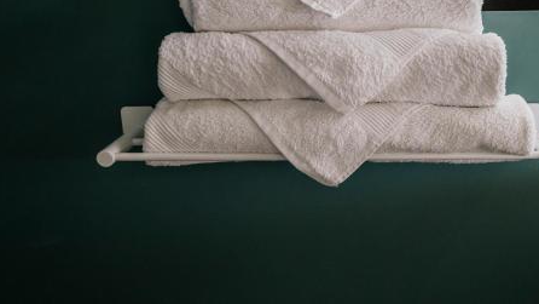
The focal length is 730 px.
Let me know the length of the folded white towel at (336,132). Use cm. Roughly is fine. Approx. 48 cm.
how far away is the folded white towel at (336,132) from the camera in this shot
Use cm. Roughly is fine. Approx. 89 cm.
